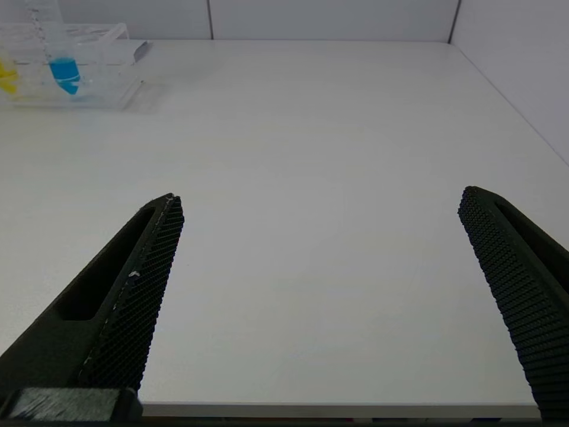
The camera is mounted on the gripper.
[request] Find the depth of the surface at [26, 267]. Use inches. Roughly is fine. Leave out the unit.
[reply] 12
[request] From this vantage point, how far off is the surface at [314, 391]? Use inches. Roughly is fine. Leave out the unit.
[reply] 9
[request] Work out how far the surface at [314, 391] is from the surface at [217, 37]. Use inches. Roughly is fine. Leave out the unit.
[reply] 25
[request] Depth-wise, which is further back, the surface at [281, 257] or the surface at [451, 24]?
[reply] surface at [451, 24]
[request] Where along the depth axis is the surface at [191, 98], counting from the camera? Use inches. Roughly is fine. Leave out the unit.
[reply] 21
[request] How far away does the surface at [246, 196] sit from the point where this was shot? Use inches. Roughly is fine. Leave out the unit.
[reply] 14
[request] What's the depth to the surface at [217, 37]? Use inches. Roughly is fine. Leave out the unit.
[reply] 27
